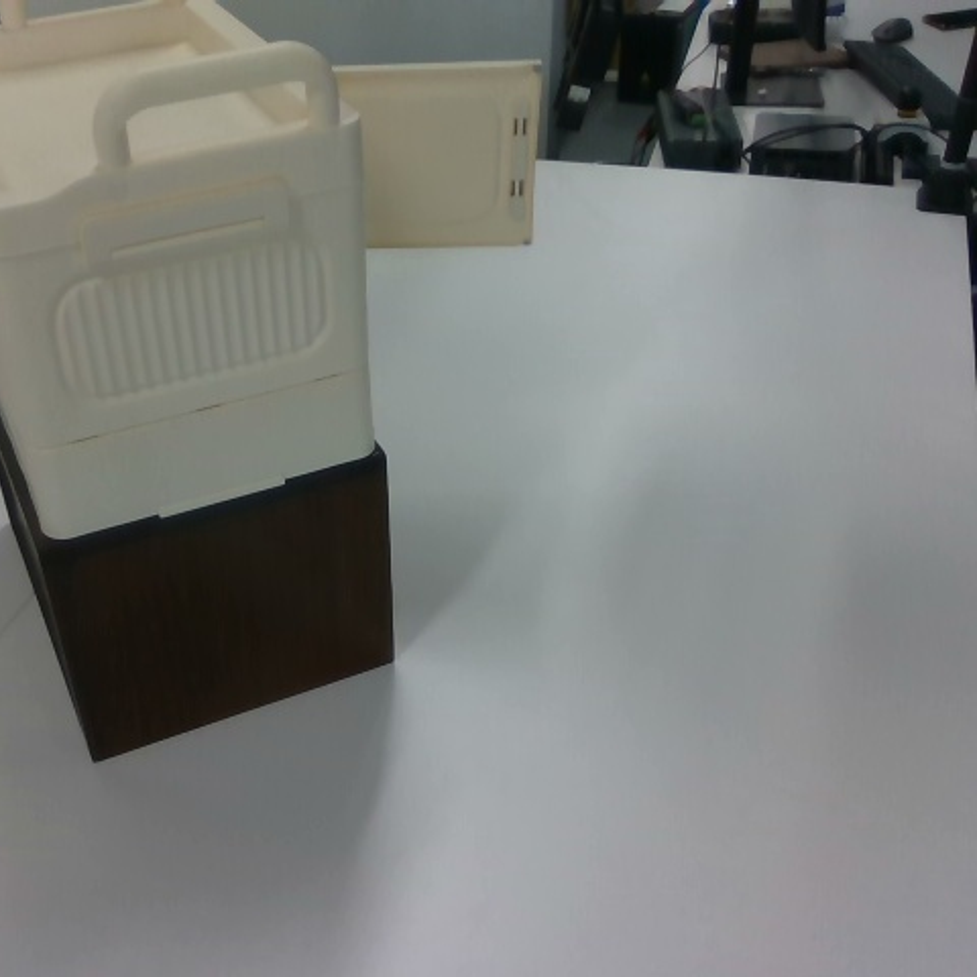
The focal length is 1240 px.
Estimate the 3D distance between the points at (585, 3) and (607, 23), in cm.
5.1
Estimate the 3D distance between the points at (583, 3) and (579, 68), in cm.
6.0
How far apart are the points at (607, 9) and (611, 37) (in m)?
0.02
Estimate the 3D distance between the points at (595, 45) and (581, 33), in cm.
4.6
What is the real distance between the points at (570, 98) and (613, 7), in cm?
7.6
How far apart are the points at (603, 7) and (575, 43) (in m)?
0.04
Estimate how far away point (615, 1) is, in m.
0.98
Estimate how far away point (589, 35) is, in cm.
97.3
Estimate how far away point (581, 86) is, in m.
1.01
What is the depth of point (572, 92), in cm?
101.8
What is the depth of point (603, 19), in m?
0.96
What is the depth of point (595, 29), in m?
0.97
